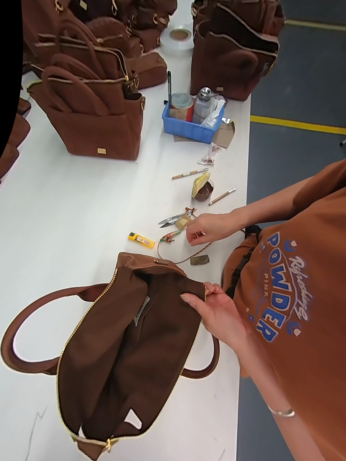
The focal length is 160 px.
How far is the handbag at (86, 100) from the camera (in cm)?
44.8
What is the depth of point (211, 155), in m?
0.55
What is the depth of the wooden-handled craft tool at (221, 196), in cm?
50.0
